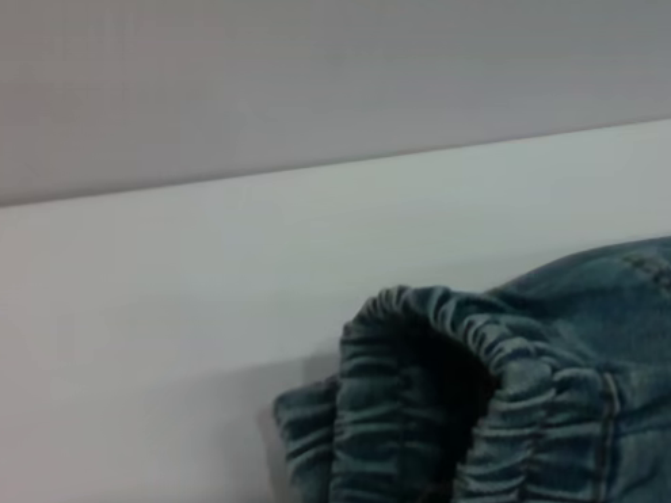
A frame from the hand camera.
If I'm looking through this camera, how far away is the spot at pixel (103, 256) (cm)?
30.7 cm
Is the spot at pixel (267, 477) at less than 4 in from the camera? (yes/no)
no
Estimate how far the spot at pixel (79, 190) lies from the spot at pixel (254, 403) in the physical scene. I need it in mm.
113 mm
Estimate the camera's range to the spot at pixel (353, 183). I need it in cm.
34.8 cm
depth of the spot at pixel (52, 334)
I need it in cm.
28.2 cm
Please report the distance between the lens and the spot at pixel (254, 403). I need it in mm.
276 mm
